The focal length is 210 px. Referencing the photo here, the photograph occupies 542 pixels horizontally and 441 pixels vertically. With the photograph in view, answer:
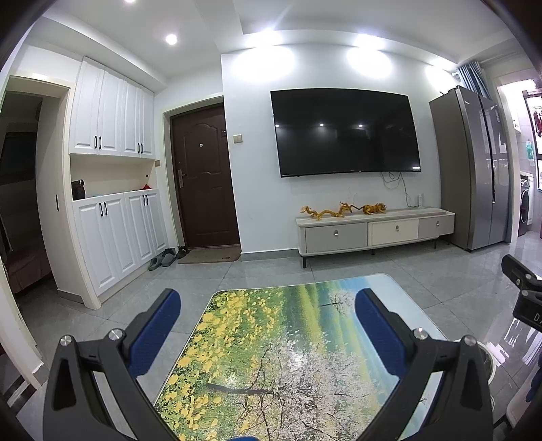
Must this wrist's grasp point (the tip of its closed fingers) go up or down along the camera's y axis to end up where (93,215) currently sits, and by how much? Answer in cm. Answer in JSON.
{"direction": "up", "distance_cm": 15.0}

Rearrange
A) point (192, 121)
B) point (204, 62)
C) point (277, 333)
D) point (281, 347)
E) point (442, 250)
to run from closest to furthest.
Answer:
point (281, 347), point (277, 333), point (442, 250), point (204, 62), point (192, 121)

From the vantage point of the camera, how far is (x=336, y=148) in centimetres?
180.5

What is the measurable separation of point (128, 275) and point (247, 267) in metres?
1.269

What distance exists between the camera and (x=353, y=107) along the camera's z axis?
1687 mm

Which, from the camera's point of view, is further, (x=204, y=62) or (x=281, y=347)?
(x=204, y=62)

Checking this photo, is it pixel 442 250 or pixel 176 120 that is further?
pixel 176 120

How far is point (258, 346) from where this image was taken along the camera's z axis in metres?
0.396

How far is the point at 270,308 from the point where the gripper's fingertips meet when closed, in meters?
0.445

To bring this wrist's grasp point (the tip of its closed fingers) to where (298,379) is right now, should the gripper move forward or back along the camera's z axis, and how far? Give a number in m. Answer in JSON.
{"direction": "forward", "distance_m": 0.165}

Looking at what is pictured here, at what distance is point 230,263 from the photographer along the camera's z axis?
2.176 m

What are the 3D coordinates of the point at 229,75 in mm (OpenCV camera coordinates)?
(-409, -1644, 1759)

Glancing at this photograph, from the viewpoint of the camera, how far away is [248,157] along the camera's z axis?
6.434ft

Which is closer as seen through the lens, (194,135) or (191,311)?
(191,311)

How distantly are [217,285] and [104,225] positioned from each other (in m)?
1.211

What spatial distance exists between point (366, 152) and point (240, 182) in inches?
50.83

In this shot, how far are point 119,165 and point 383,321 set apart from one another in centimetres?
267.0

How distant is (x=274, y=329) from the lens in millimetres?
446

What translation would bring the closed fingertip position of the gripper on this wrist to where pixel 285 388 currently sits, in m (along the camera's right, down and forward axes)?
(0.031, 0.238, 0.148)

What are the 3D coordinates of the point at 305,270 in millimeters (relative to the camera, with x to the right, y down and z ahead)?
(329, 367, 1793)

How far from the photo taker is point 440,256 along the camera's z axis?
152.4 centimetres

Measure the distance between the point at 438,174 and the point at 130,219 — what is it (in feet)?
11.718

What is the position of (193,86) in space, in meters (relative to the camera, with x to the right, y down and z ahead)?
(-0.974, -1.863, 2.132)

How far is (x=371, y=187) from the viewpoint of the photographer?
6.298 ft

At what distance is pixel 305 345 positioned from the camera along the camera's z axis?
381 mm

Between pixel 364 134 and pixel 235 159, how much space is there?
1.322 meters

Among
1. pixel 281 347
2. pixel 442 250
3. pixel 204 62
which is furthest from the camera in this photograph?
pixel 204 62
